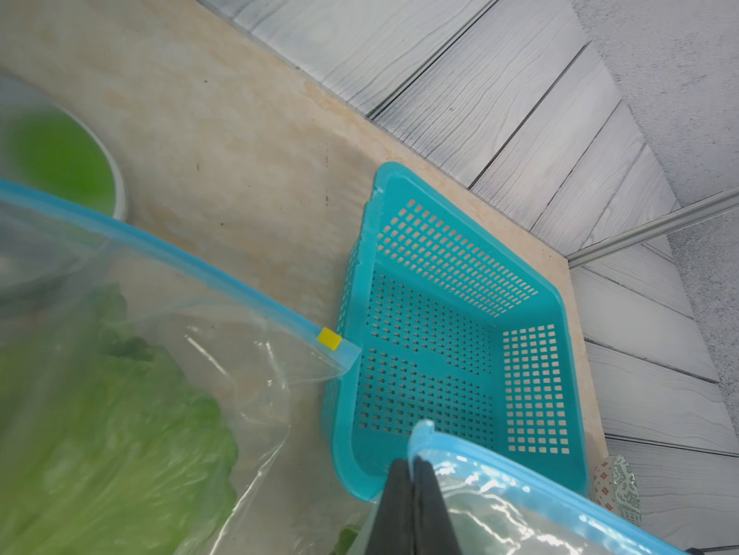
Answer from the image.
[INFO] camera-to-spot at (293, 24) distance: 0.378 m
[INFO] more remote of the spot at (638, 89) and the spot at (708, 410): the spot at (708, 410)
[INFO] the spot at (621, 485) z-depth: 0.488 m
